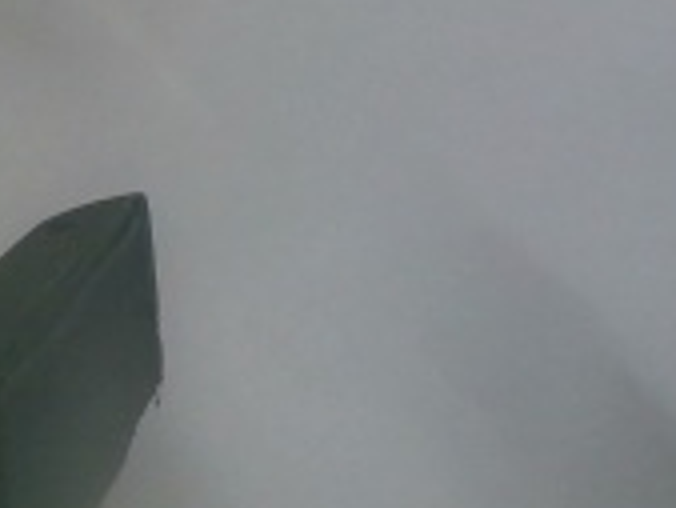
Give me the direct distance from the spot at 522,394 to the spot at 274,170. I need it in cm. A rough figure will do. 8
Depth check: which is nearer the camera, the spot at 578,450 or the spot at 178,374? spot at 578,450
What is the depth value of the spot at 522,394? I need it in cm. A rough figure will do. 16
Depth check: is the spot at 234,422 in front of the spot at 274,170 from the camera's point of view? Yes
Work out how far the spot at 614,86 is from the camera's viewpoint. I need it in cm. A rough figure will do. 18
